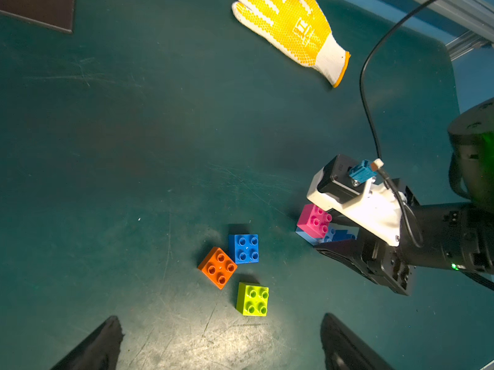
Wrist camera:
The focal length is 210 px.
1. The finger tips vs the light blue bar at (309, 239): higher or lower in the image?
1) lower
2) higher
1) lower
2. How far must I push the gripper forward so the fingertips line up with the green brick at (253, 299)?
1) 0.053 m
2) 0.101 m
2) 0.101 m
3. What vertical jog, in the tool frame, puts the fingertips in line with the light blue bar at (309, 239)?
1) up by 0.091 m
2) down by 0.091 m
2) down by 0.091 m
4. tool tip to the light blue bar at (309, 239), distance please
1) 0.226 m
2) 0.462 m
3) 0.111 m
1) 0.226 m
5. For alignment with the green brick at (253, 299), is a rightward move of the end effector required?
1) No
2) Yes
2) Yes
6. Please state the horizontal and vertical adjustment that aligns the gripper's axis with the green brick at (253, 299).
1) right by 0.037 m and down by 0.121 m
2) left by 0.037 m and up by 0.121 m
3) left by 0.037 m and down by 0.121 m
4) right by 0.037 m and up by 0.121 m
1) right by 0.037 m and down by 0.121 m
